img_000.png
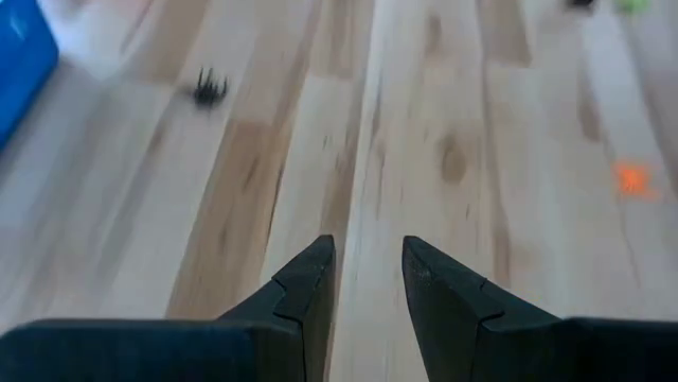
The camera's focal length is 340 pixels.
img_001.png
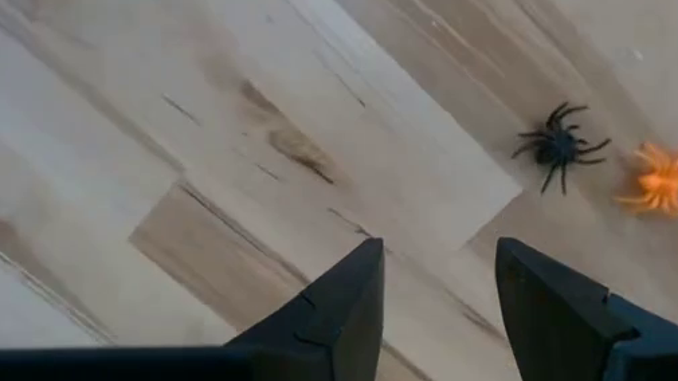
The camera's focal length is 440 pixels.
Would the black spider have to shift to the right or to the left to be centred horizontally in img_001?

left

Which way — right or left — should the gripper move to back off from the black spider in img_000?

right

